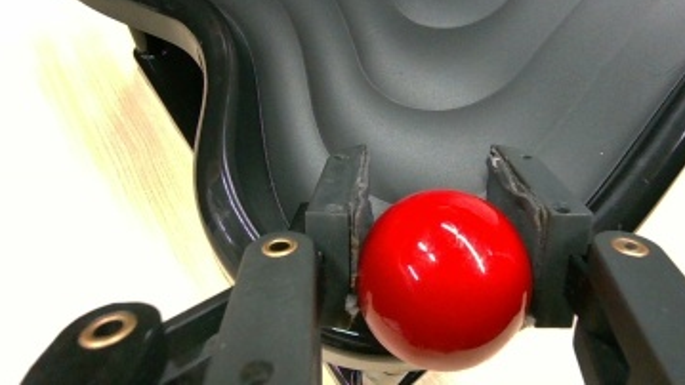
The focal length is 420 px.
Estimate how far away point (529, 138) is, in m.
0.135
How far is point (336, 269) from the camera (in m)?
0.076
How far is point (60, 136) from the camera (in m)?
0.244
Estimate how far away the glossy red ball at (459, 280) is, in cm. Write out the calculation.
Actual size ≈ 3.1 cm
Opposite edges: (357, 280), (531, 280)
Apparent size = 531 - 357 = 174 px
Distance = focal length × actual size / apparent size = 420 × 3.1 / 174 = 7.5 cm
